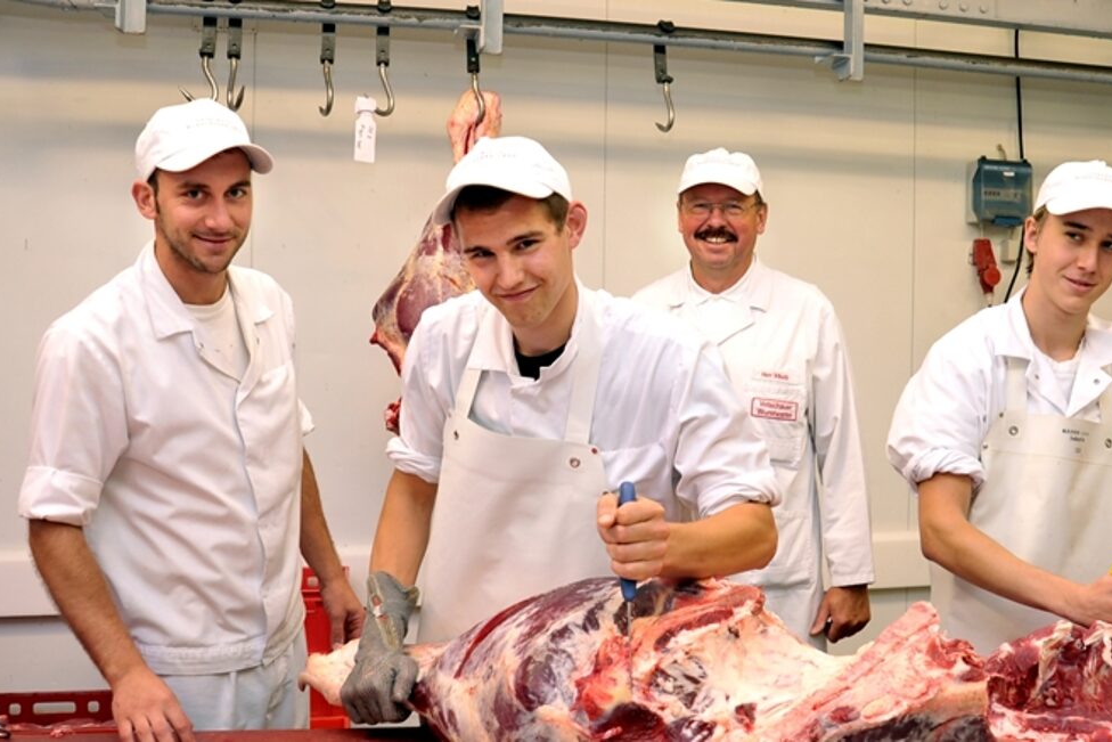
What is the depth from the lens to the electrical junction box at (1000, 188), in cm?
467.6
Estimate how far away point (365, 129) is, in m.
3.84
